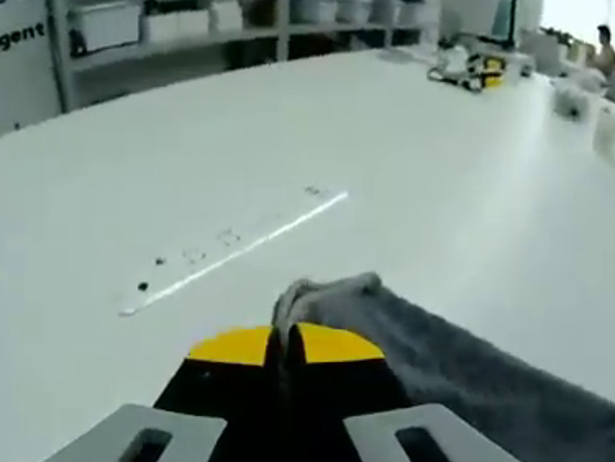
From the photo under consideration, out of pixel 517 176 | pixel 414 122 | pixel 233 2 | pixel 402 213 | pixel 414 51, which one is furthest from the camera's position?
pixel 233 2

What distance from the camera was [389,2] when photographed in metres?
2.798

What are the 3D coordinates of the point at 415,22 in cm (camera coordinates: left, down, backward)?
(-136.5, -241.5, -346.9)

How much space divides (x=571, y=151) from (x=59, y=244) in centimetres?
90.0

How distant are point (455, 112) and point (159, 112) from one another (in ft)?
2.093

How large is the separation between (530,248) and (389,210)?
180 mm

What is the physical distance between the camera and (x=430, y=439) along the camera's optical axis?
0.066 meters

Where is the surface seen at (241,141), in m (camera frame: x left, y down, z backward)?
(0.102, -0.138, -0.522)

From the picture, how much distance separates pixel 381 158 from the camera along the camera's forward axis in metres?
0.503

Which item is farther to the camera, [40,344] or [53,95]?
[53,95]

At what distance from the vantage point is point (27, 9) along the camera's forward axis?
1.266m

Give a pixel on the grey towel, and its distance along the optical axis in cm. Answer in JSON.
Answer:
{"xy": [482, 394], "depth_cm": 20.2}

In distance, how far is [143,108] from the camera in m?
0.636

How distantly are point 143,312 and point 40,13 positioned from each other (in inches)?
90.75

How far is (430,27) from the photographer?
4204mm

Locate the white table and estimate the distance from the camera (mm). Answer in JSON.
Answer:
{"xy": [72, 271], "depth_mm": 285}

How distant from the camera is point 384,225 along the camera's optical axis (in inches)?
14.75

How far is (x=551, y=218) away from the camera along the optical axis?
390 mm

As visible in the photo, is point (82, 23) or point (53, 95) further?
point (53, 95)
